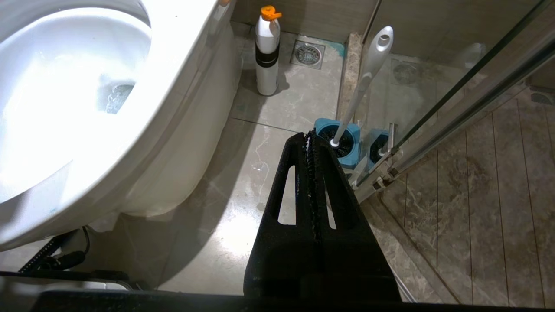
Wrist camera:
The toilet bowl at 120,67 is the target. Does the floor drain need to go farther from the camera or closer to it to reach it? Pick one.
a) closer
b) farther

a)

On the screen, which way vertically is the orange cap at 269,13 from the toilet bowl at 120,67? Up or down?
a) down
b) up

b)

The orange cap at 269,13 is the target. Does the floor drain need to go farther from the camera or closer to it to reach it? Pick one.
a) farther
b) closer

b)

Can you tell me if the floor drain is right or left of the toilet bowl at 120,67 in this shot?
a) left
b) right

b)

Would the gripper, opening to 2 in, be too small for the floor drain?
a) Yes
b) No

a)

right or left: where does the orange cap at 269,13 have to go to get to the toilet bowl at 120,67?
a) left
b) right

a)

